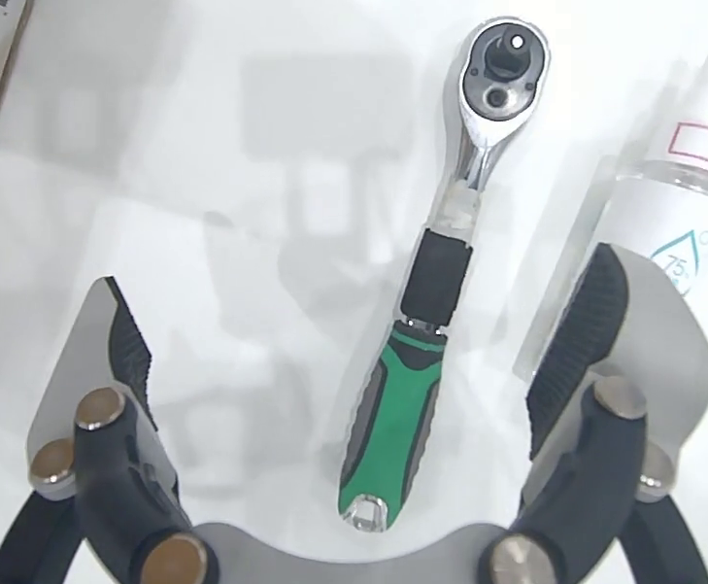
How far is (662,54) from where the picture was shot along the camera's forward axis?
0.530ft

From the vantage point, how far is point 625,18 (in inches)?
6.27

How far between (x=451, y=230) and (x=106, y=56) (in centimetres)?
15.5

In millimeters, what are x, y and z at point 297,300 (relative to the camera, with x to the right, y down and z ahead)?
(-23, 3, 199)

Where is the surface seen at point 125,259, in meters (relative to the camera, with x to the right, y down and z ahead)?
(-0.095, -0.013, 0.200)

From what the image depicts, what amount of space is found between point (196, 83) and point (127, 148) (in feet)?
0.13

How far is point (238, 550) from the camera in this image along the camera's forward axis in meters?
0.07

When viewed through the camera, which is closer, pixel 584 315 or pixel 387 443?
pixel 584 315

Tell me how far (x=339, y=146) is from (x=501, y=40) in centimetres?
7.2

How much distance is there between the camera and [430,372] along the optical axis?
0.600 feet

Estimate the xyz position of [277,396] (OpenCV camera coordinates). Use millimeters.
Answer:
(-32, 44, 210)

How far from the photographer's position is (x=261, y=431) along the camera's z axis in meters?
0.21

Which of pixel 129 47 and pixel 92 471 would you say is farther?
pixel 129 47

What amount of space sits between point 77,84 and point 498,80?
16.8cm

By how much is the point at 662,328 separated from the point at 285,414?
0.16 m

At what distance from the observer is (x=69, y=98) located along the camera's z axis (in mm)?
186

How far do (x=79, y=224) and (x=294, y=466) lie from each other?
137 mm

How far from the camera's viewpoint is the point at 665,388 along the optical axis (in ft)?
0.27

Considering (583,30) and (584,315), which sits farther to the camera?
(583,30)

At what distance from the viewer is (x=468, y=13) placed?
164 mm

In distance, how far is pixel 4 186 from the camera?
0.20 m
